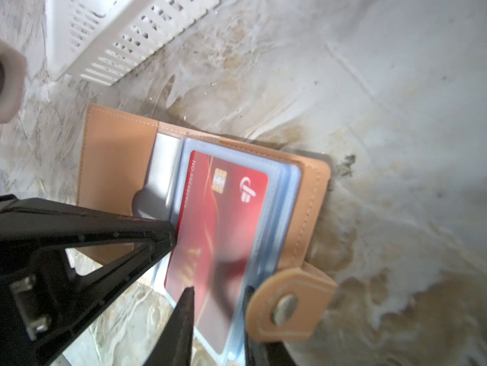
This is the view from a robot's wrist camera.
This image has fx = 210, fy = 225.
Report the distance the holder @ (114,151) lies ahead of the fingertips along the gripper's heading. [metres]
Approximately 0.074 metres
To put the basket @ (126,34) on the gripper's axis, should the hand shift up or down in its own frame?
Up
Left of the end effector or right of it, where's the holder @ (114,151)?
Left
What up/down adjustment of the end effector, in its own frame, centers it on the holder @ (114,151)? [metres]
Up 0.042 metres
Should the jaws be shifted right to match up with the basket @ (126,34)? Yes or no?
No
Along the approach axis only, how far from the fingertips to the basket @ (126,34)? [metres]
Approximately 0.086 metres
